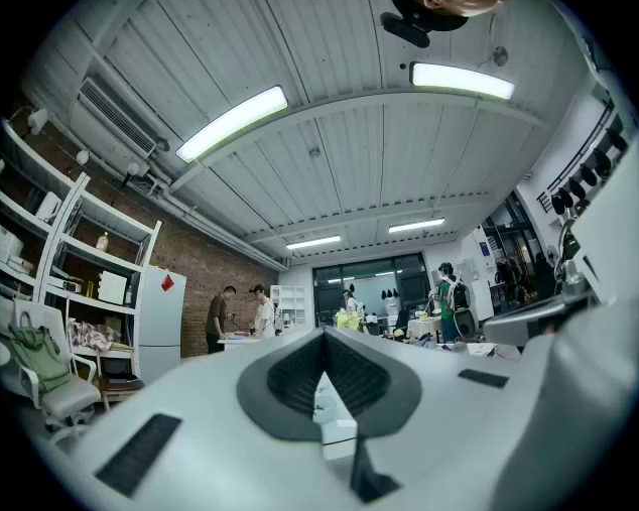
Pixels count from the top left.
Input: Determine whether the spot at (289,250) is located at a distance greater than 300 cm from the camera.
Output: yep
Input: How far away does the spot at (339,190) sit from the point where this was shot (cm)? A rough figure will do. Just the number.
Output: 234
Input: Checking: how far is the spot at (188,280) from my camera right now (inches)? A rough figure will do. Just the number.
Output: 81
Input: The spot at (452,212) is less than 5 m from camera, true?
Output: yep
